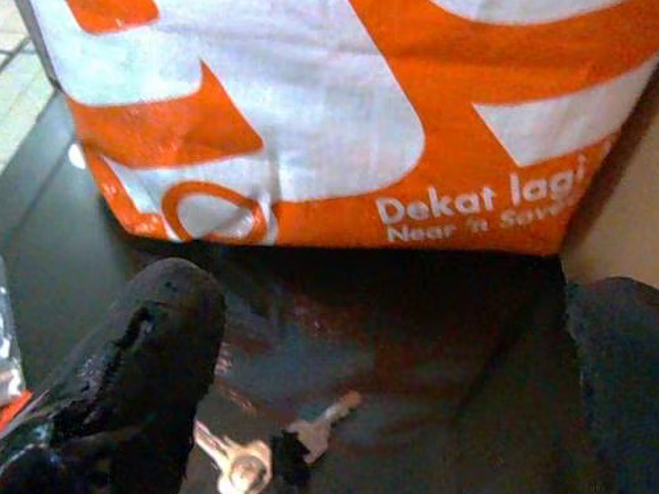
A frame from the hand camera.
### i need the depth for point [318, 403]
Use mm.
~263 mm

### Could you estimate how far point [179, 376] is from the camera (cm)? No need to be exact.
~8 cm

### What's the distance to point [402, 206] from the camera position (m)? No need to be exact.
~0.26 m

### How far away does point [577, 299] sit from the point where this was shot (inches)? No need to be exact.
~4 in

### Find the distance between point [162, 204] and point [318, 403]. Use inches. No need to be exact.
~5 in

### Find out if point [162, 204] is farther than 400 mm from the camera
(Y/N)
N

